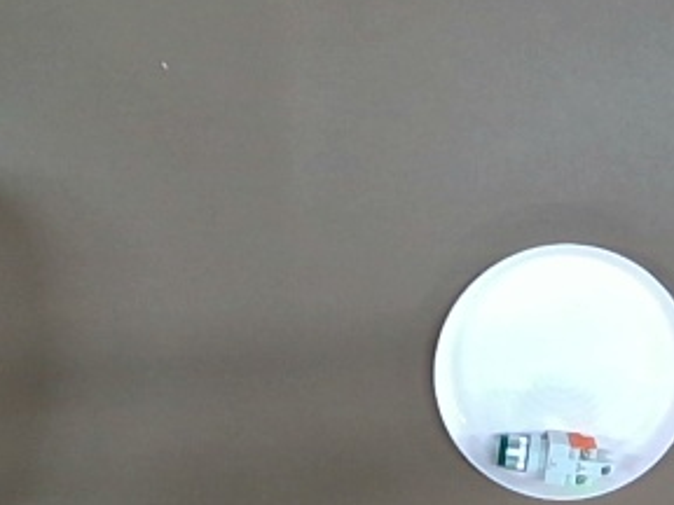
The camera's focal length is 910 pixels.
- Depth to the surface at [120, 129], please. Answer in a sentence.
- By my estimate, the surface at [120, 129] is 68.4 centimeters from the camera.
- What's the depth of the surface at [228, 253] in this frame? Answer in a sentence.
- Measured from the camera, the surface at [228, 253] is 67.6 centimeters away.
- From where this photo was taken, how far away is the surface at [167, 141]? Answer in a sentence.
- Looking through the camera, the surface at [167, 141] is about 67.8 centimeters away.
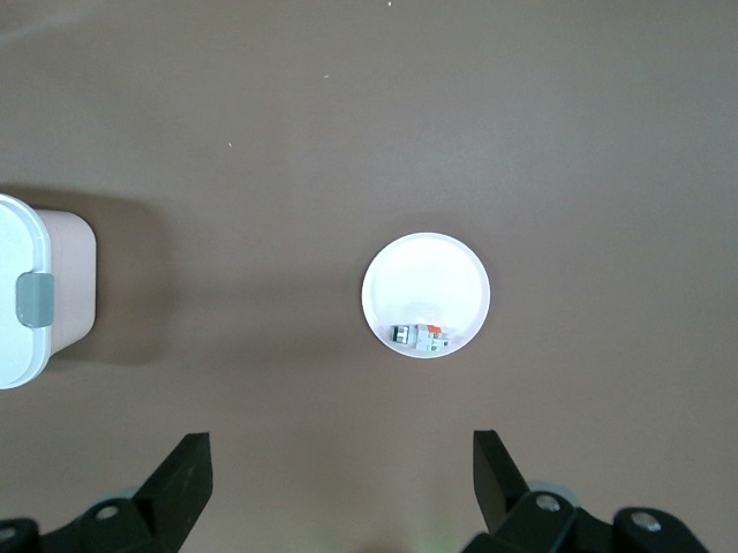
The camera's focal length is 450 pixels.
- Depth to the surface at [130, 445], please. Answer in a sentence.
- By my estimate, the surface at [130, 445] is 71.3 centimeters from the camera.
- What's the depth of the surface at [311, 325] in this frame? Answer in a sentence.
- Measured from the camera, the surface at [311, 325] is 67.6 centimeters away.
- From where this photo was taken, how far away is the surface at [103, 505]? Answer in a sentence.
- Looking through the camera, the surface at [103, 505] is about 10.5 centimeters away.
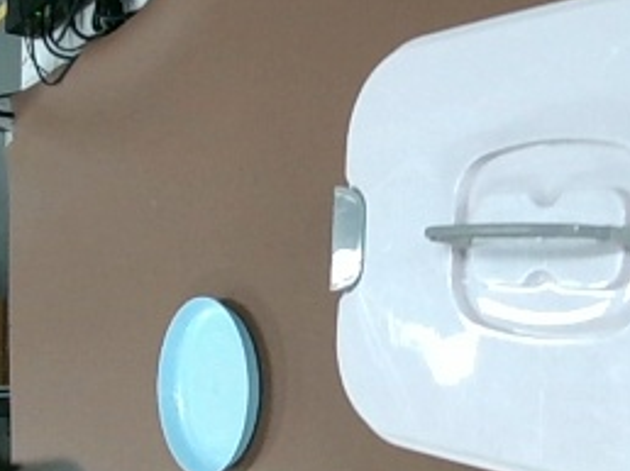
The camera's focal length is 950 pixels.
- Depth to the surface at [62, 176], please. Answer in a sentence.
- By my estimate, the surface at [62, 176] is 135.3 centimeters from the camera.
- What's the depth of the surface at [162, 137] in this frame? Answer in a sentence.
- Measured from the camera, the surface at [162, 137] is 112.6 centimeters away.
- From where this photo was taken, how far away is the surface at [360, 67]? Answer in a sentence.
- Looking through the camera, the surface at [360, 67] is about 83.2 centimeters away.
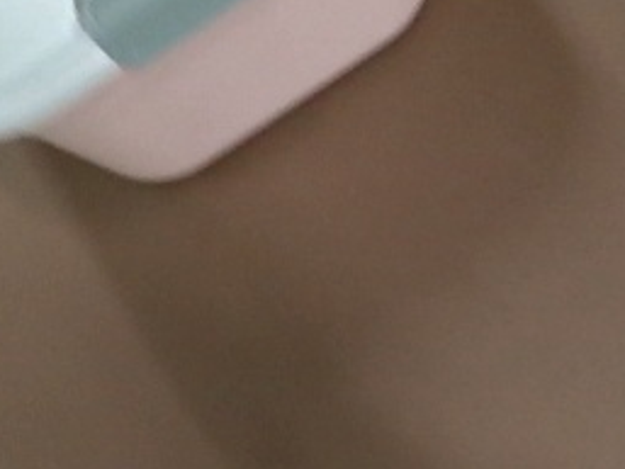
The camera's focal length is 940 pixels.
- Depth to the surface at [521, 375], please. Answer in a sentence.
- By my estimate, the surface at [521, 375] is 41.5 centimeters from the camera.
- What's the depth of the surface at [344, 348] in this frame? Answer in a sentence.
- Measured from the camera, the surface at [344, 348] is 44.7 centimeters away.
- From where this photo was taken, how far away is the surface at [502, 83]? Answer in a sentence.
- Looking through the camera, the surface at [502, 83] is about 45.6 centimeters away.
